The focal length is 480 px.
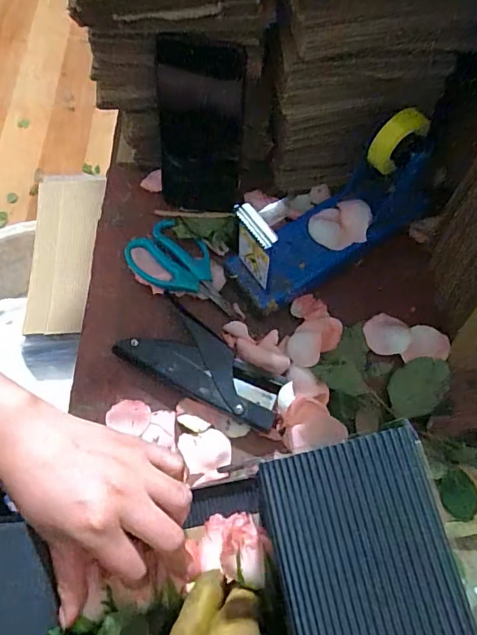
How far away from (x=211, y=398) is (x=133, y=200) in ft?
0.78

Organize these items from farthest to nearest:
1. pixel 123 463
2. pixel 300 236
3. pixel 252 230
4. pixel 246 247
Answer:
1. pixel 300 236
2. pixel 246 247
3. pixel 252 230
4. pixel 123 463

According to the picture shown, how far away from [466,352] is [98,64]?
40.5 cm

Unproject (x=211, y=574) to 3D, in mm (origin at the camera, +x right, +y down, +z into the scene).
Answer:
(-18, 172, 318)

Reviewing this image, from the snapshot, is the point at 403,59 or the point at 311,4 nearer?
the point at 311,4

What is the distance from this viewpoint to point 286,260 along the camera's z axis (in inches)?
17.34

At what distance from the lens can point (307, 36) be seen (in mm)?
363

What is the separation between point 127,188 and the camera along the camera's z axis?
51.1 centimetres

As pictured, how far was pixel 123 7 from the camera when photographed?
1.152ft

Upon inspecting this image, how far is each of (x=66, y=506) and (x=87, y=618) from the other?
91 mm

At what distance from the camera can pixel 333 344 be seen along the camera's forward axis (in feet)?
1.39

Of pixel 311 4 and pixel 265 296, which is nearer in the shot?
pixel 311 4

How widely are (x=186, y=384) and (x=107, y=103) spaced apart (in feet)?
0.87

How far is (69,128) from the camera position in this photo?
1.60 m

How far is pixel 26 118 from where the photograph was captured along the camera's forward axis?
1627mm

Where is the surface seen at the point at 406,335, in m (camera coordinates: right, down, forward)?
(0.153, 0.017, 0.434)

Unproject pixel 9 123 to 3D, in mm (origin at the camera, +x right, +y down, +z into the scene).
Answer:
(-776, -657, 1615)

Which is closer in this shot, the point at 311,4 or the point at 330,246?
the point at 311,4

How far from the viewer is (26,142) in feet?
5.27

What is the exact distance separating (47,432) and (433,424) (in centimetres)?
31.2

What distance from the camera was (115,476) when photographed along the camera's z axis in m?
0.31

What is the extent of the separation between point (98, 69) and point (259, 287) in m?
0.23

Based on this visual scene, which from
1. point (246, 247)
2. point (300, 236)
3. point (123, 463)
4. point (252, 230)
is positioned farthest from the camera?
point (300, 236)
